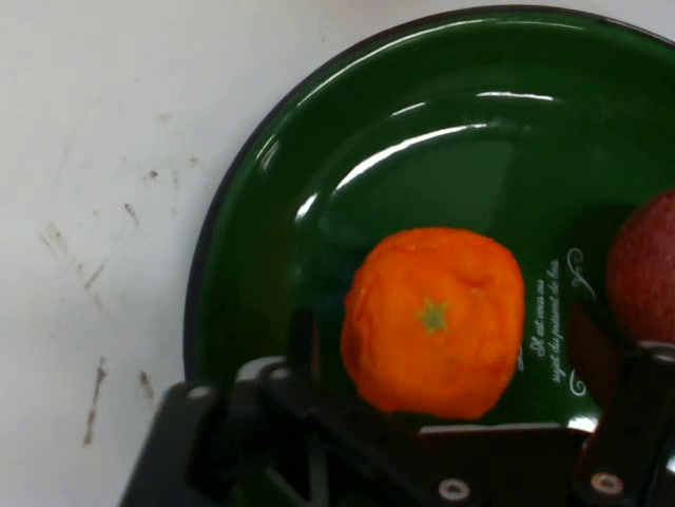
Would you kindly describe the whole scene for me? A glossy green plate with a dark rim sits on a white surface that has some brownish scuff marks. On the plate are an orange, wrinkled fruit-like item with a green star-shaped stem mark and, partly cut off at the right edge, a round red item near some white decorative writing. Black gripper parts with visible screws reach in along the bottom of the view.
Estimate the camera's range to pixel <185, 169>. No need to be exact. I'd estimate 254 mm.
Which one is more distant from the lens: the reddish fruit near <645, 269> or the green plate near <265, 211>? The green plate is farther.
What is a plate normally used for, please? Holding or serving food.
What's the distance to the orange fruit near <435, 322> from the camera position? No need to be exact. It's 174 mm away.
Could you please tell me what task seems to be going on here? The gripper seems to be either picking up an item from the dish or placing one on it.
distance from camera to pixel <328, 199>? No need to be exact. Estimated at 237 mm.
